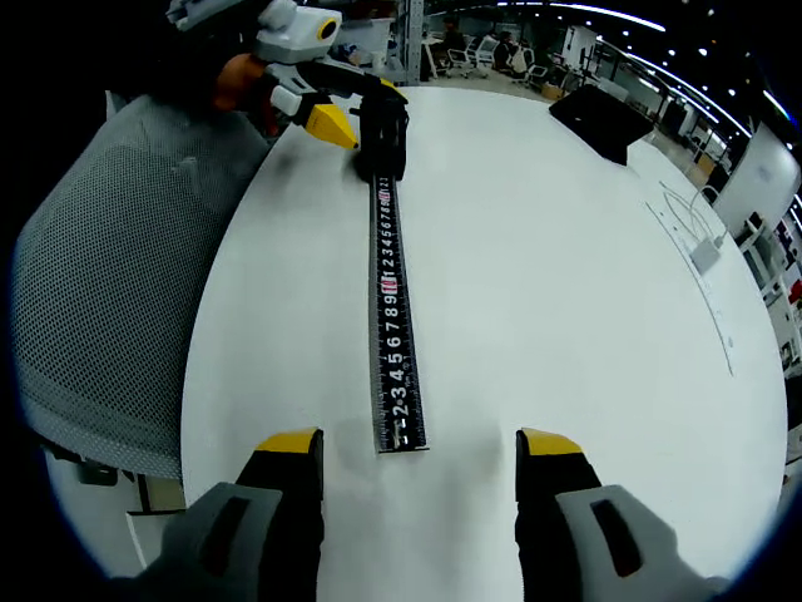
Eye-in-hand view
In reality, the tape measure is 0.024 m wide.
